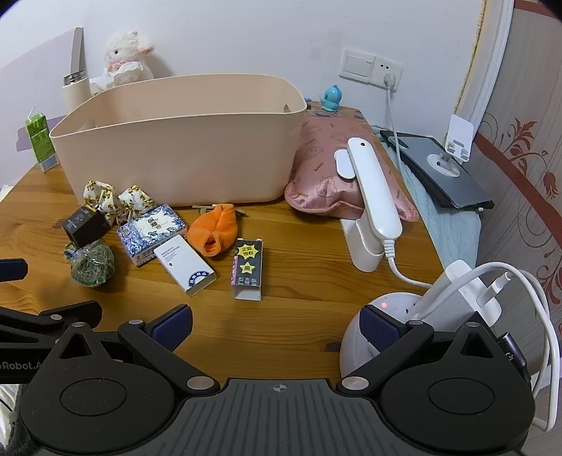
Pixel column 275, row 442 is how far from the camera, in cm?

3.9cm or so.

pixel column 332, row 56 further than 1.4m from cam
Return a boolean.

false

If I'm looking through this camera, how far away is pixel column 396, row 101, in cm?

About 62.5cm.

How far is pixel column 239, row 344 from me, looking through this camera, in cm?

I'd say 19.5cm.

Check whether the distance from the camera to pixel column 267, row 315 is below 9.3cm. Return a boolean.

false

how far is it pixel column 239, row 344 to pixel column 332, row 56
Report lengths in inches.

My estimate is 27.3in.

